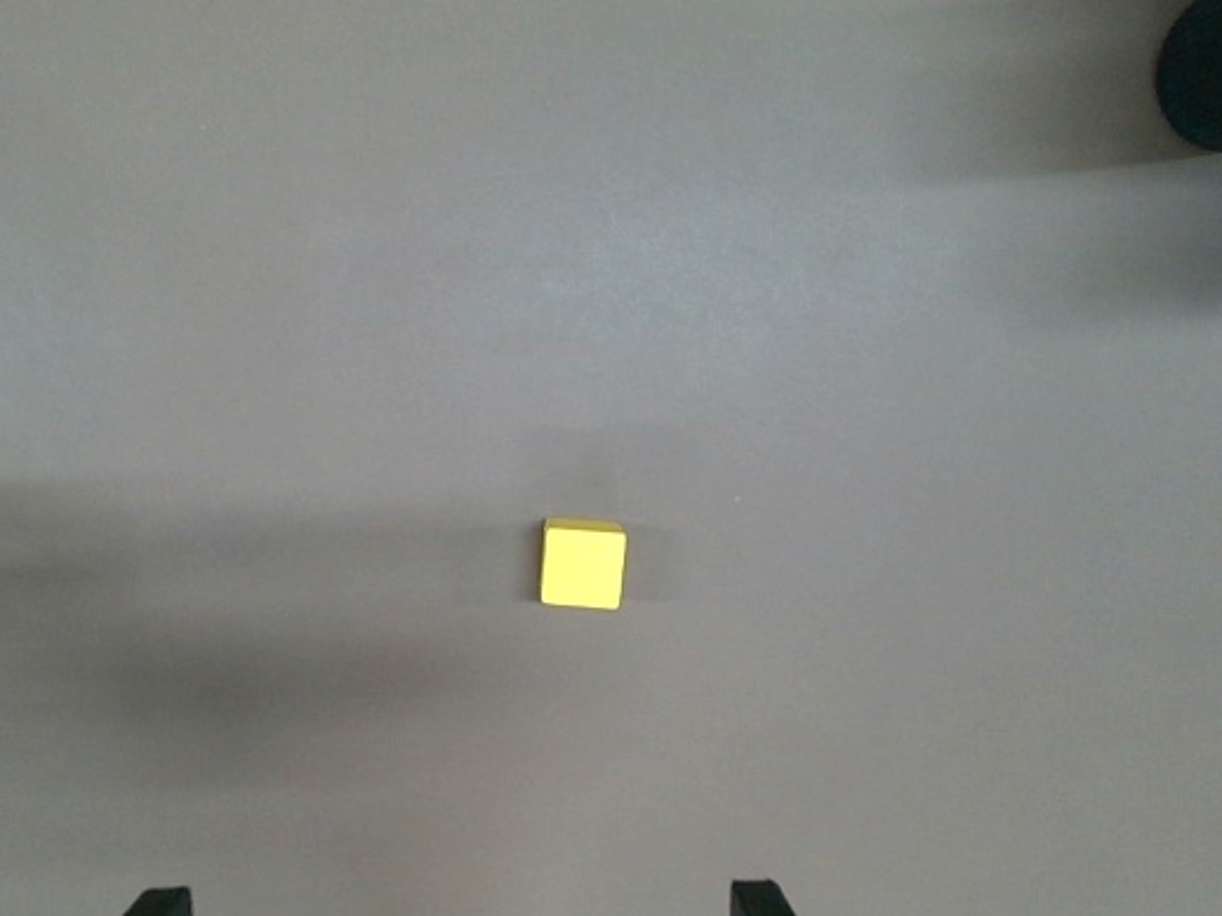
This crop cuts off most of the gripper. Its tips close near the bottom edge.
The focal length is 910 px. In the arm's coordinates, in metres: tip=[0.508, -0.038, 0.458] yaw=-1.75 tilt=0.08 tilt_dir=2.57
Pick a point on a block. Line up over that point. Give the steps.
Block: pixel (585, 568)
Spot straight below the gripper: (521, 529)
Offset right in the image: about 0.041 m
Offset up in the image: about -0.017 m
Image right, in the arm's axes = (cos(yaw), sin(yaw)) = (cos(-1.75), sin(-1.75)) = (-0.178, -0.984)
Image up, in the arm's axes = (-sin(yaw), cos(yaw)) = (0.984, -0.178)
Move = offset right * image right + offset up * image up = 0.041 * (-0.178, -0.984) + (-0.017) * (0.984, -0.178) = (-0.024, -0.037) m
New position = tip + move = (0.508, -0.038) + (-0.024, -0.037) = (0.484, -0.075) m
Length of the move = sqrt((-0.024)^2 + (-0.037)^2) = 0.044 m
Lined up before moving (within 0.02 m)? 0.044 >= 0.02, so no
